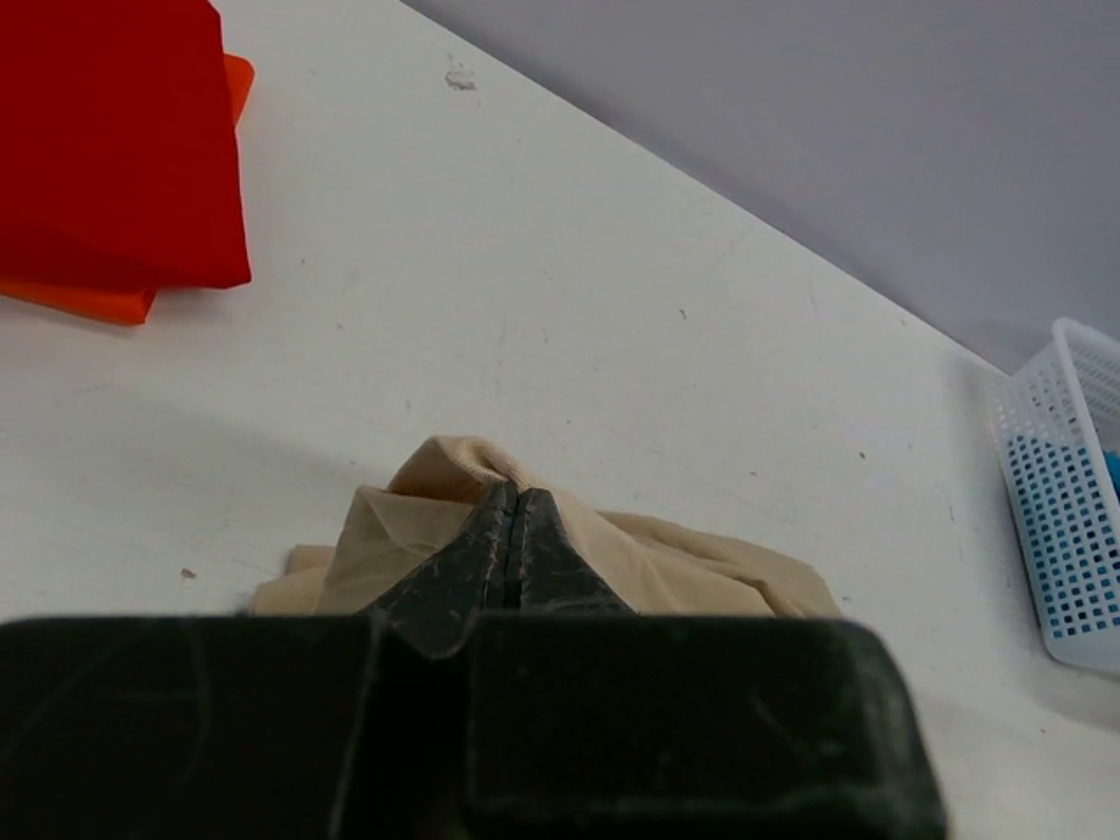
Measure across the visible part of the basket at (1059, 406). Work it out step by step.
Physical size ≈ 31.2 cm
Edges: (1057, 321), (1057, 658)
Size in the image = 658 − 321 = 337 px
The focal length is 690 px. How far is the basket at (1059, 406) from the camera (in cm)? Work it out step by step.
Distance from the camera = focal length × physical size / size in the image = 690 × 31.2 / 337 = 63.9 cm
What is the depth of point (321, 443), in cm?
39.0
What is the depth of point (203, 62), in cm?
38.4
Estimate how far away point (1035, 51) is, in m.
0.513
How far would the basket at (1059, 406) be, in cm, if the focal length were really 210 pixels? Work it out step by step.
Distance from the camera = focal length × physical size / size in the image = 210 × 31.2 / 337 = 19.4 cm
